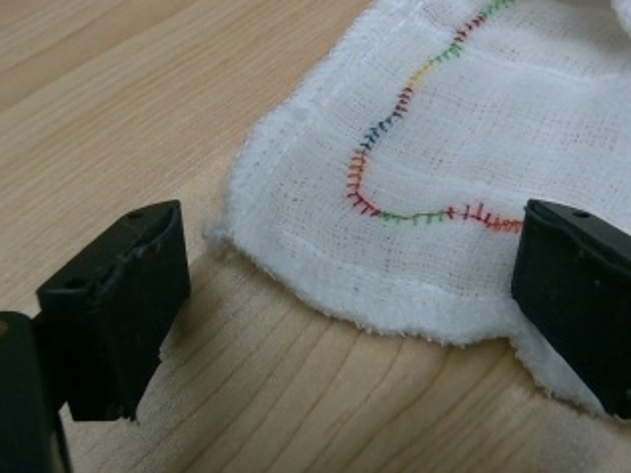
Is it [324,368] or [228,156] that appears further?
[228,156]

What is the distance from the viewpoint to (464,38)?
0.134 metres

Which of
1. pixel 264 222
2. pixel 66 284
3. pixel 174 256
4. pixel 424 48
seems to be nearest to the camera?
pixel 66 284

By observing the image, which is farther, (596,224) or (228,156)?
(228,156)

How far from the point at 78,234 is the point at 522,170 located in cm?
11.6

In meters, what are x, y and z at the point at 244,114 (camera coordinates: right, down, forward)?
(-0.020, -0.034, 0.122)

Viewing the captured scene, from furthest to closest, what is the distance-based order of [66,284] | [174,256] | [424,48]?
[424,48], [174,256], [66,284]

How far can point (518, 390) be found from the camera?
94mm

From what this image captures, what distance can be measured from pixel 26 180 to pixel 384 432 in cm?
10.7

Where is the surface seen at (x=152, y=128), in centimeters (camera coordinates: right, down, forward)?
(-4.5, -3.0, 12.0)

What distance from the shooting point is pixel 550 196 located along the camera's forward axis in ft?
0.368

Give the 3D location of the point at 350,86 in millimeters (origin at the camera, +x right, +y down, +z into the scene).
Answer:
(10, -43, 124)

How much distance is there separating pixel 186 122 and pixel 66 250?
0.045 metres

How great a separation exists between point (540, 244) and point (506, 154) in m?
0.043

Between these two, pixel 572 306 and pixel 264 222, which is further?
pixel 264 222

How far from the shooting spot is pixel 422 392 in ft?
0.305

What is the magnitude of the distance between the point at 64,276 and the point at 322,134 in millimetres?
74

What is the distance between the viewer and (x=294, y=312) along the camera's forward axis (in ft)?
0.327

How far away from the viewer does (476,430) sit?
9.0 centimetres

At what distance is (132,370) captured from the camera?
2.74 inches

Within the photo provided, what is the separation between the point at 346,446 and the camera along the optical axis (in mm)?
88

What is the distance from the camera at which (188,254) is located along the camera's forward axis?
0.344 feet

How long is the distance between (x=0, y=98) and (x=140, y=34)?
0.142 feet
